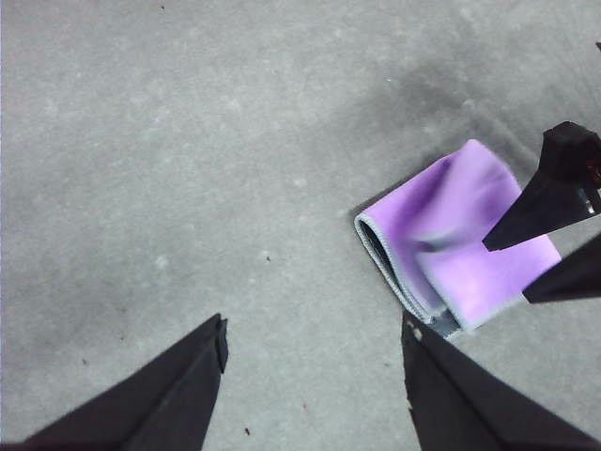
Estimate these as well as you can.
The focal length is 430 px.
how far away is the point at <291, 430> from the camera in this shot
0.313 m
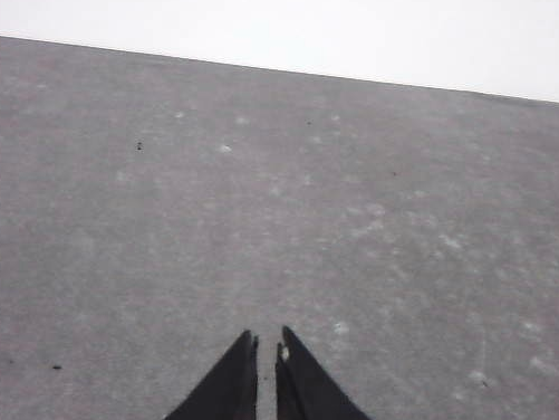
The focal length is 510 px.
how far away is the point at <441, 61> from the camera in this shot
0.747 m
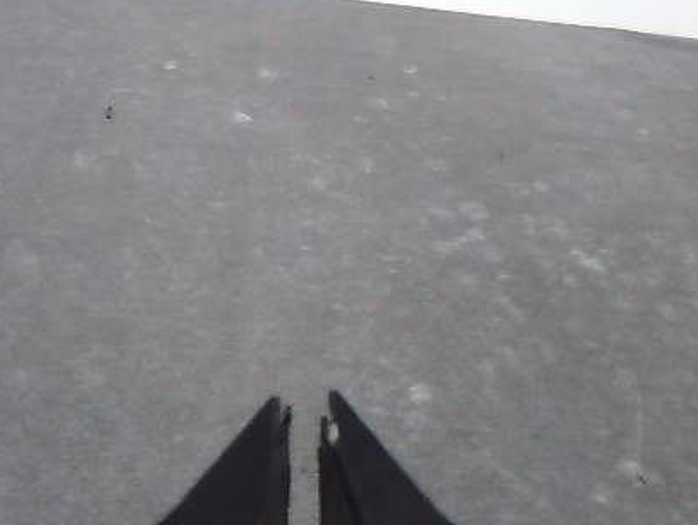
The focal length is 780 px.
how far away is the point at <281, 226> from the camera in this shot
0.382 m
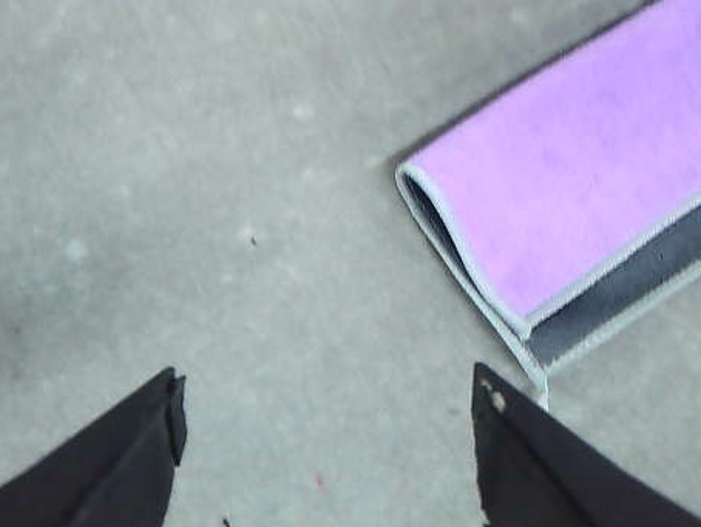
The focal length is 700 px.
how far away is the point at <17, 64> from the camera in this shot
0.333 m
